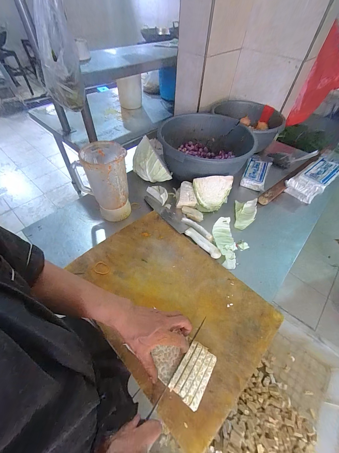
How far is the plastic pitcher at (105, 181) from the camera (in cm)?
60.1
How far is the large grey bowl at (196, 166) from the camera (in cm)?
79.8
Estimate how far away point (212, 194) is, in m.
0.674
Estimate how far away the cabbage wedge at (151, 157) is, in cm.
74.3
